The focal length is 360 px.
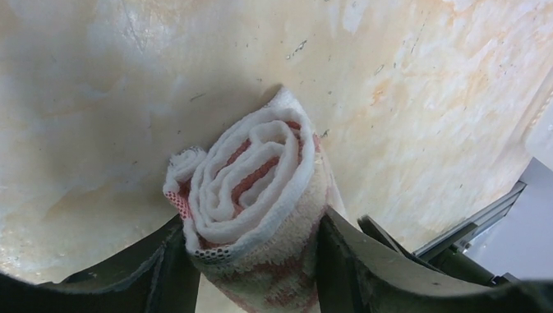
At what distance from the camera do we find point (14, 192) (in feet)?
0.32

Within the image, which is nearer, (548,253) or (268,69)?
(268,69)

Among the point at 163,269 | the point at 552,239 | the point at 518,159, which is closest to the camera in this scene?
the point at 163,269

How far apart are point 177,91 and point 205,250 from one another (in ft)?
0.17

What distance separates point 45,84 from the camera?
0.09 meters

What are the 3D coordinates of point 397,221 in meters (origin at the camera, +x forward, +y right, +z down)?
(0.325, 0.108, 0.059)

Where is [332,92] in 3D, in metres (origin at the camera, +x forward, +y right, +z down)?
(0.168, 0.026, -0.030)

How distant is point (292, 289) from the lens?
12.3 cm

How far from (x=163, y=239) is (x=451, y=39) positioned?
0.20m

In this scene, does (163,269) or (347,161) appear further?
(347,161)

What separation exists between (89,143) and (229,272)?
59 mm

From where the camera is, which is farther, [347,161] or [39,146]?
[347,161]

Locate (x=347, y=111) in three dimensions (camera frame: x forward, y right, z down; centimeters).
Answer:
(18.4, 3.6, -2.3)

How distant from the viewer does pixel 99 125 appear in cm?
10.4

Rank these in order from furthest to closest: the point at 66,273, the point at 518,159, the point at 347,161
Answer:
the point at 518,159, the point at 347,161, the point at 66,273

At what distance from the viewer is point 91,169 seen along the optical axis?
0.11 metres

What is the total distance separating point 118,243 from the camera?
13.1cm

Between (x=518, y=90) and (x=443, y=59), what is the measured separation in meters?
0.18

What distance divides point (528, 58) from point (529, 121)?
0.16 metres

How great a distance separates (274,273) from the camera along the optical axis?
115 mm

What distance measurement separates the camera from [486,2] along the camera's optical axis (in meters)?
0.22

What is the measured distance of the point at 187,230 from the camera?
111 millimetres

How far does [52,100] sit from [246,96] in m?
0.07
